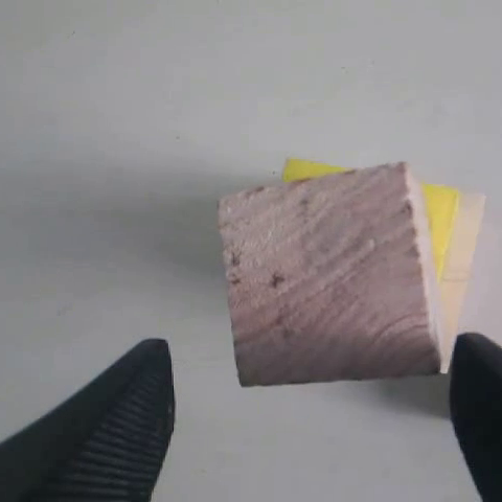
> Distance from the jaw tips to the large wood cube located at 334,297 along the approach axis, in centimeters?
0.6 cm
